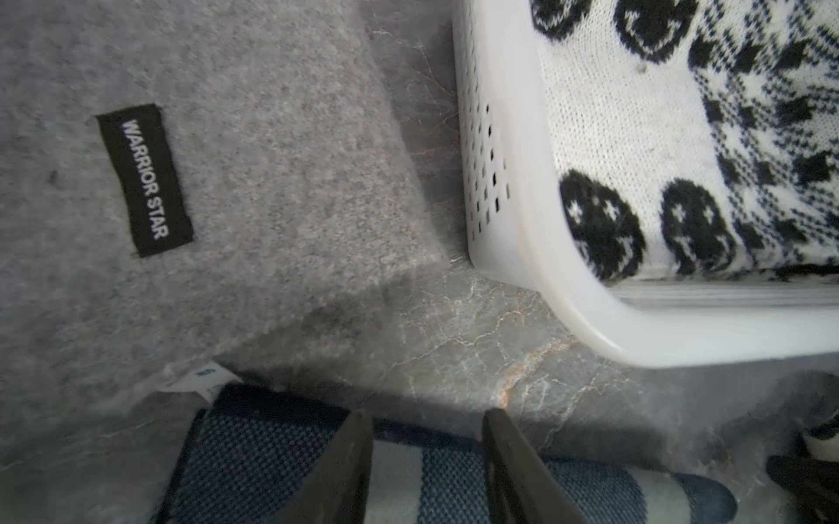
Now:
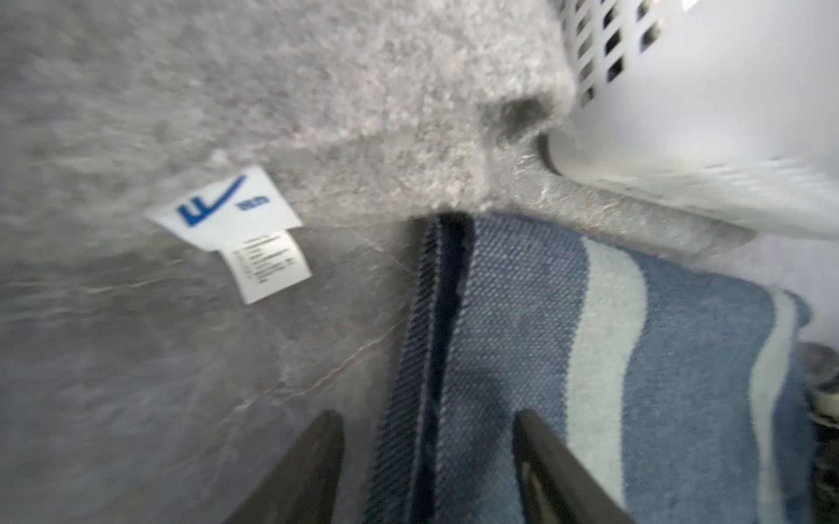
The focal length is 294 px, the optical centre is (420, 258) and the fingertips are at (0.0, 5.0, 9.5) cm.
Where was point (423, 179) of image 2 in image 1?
[321, 346]
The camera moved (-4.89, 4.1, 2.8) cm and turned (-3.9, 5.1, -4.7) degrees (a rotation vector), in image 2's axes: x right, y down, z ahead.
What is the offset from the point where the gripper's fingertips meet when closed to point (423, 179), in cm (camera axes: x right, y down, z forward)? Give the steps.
Match in image 1: (321, 346)
Lens distortion: small, but non-square pixels can throw off triangulation
Estimated depth ≈ 7.8 cm
Right of the camera = (x − centre x) × depth ÷ focal length = (423 − 420) × 7.8 ÷ 294 = 0.1 cm
Down from the camera = (y − centre y) × depth ÷ focal length = (179 − 258) × 7.8 ÷ 294 = -2.1 cm
From the fingertips = (right, down, depth) − fingertips = (0.1, -2.1, 7.8) − (0.0, 5.0, 9.5) = (0.1, -7.1, -1.7) cm
If I closed now, would that point be between the fingertips? no
